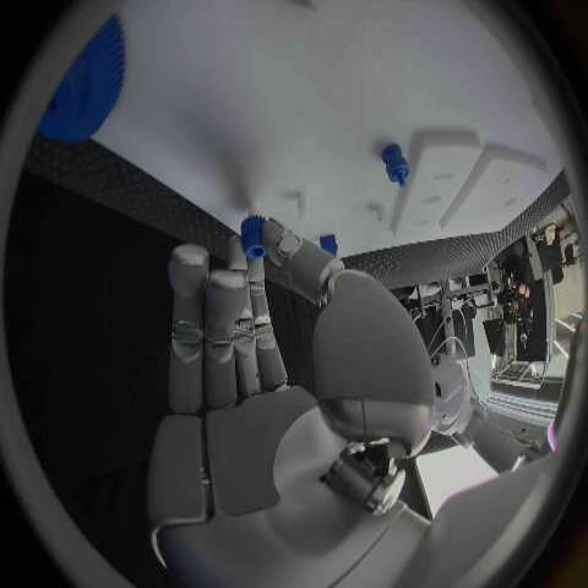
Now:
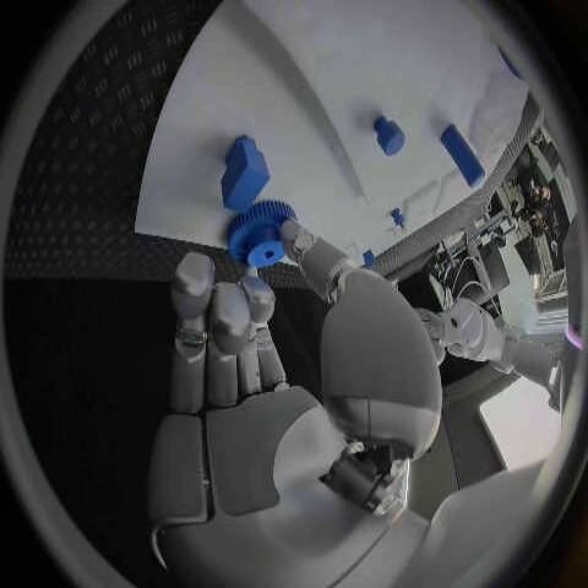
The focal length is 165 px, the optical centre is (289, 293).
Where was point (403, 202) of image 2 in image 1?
[411, 140]
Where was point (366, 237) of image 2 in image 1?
[327, 194]
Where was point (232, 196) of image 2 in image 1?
moved
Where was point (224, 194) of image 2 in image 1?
moved
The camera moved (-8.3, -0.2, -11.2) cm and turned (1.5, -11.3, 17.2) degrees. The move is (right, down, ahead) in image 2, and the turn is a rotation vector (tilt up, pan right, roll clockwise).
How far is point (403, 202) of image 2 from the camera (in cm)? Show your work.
In image 1: (411, 140)
Lens distortion: too large to triangulate
Estimated depth: about 16.9 cm
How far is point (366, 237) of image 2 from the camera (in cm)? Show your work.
In image 1: (327, 194)
Lens distortion: too large to triangulate
Estimated depth: about 22.9 cm
